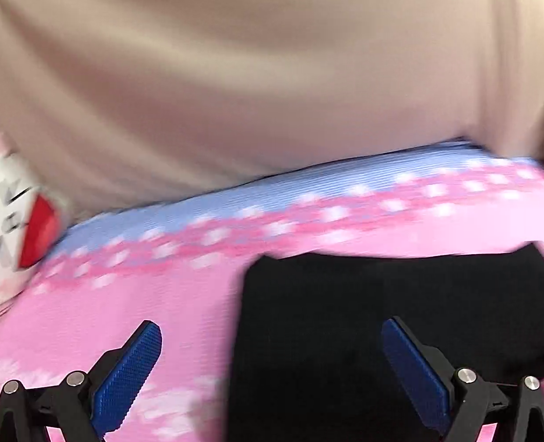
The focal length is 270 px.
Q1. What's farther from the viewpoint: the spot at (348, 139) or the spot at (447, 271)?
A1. spot at (348, 139)

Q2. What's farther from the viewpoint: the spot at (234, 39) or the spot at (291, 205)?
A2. spot at (291, 205)

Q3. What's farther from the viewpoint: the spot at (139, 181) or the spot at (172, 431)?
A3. spot at (139, 181)

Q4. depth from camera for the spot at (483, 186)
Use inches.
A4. 16.2

